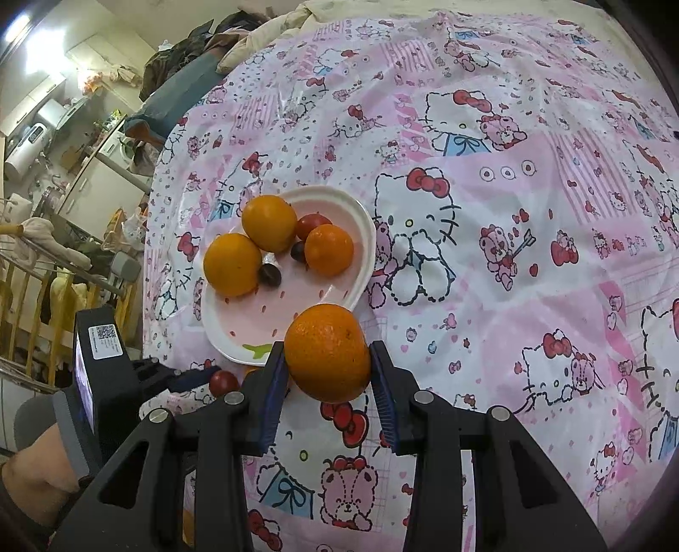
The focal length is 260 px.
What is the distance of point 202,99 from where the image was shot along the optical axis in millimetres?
434

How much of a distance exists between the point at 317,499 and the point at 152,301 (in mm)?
350

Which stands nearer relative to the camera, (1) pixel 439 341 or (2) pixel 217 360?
(1) pixel 439 341

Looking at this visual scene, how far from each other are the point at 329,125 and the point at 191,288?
0.929 ft

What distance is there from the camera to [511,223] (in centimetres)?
17.2

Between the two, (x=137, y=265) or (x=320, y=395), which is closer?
(x=320, y=395)

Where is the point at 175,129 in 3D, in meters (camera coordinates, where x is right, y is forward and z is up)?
(-0.328, 0.417, 0.328)

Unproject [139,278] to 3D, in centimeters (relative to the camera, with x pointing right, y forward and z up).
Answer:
(-134.7, 151.3, 3.4)

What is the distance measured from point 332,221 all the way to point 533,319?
0.672 feet

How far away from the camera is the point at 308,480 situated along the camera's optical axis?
0.163 meters

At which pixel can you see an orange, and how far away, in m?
(327, 353), 0.096 m

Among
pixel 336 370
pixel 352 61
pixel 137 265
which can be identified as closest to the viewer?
pixel 336 370

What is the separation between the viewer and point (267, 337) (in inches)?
9.25

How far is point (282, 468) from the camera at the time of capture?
0.178m

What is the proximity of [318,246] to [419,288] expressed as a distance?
8.9cm

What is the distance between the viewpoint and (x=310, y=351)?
0.097 metres

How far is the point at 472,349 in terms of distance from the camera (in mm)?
162

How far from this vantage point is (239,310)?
26.8 centimetres
